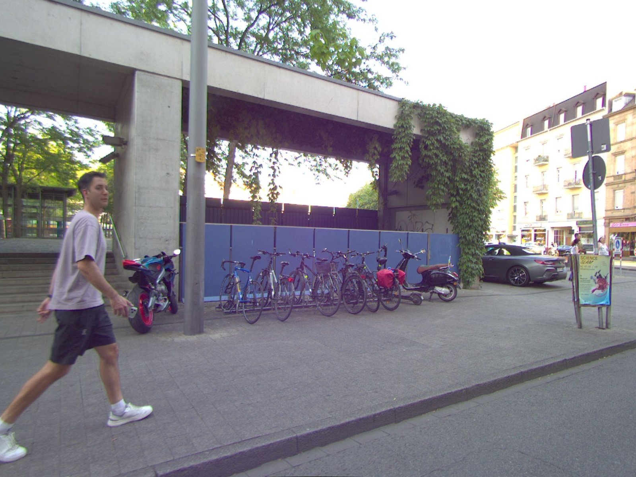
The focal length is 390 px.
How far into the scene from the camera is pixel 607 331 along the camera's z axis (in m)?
6.53

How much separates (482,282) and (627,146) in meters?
42.9

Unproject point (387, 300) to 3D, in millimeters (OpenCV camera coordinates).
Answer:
(1395, 1195, 7806)

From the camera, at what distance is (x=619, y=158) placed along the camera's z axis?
4457cm

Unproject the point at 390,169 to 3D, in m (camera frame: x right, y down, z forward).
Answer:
(1.93, -1.78, 10.46)

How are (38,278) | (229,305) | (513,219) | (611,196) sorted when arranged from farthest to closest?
(513,219), (611,196), (229,305), (38,278)

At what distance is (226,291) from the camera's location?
7.55 m

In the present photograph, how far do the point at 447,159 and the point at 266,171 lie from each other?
514cm

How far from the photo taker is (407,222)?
14293mm

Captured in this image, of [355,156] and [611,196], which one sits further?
[611,196]

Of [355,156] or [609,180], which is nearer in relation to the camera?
[355,156]

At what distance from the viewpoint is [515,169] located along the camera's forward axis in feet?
204

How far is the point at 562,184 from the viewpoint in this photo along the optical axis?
169 ft

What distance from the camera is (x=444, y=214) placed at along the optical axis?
42.2 ft

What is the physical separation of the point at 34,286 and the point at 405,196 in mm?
12629

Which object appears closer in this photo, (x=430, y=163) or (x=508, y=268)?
(x=430, y=163)

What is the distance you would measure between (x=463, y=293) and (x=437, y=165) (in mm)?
3497

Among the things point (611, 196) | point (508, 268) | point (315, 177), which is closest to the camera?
point (508, 268)

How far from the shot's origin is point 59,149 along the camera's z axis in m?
27.0

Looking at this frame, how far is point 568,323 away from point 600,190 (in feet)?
164

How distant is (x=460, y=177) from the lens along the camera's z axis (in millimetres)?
11722

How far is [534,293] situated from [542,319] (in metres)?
4.34

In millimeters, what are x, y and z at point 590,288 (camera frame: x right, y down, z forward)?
(4820, 845, 6915)
